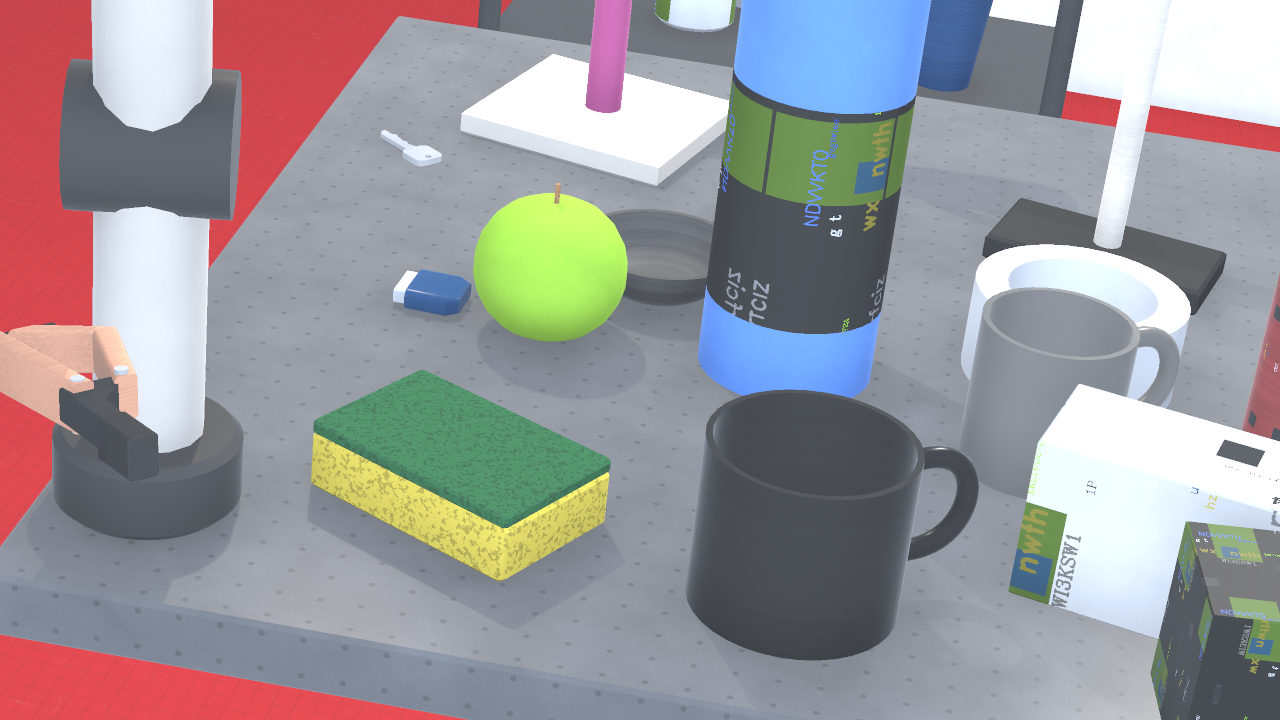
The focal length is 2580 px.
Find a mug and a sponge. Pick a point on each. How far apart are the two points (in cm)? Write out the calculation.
Mug: pixel (1043, 380), depth: about 117.7 cm
Sponge: pixel (460, 473), depth: about 110.8 cm
Gap across the image: about 26.4 cm
Depth gap = 117.7 - 110.8 = 6.9 cm
Straight-line distance = sqrt(gap across the image^2 + depth gap^2) = sqrt(26.4^2 + 6.9^2) = 27.3 cm
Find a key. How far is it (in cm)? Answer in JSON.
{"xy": [412, 151], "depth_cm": 148.3}
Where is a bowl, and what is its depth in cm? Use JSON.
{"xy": [664, 255], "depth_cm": 138.5}
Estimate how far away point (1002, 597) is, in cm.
112.7
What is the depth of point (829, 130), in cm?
119.6
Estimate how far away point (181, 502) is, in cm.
109.0
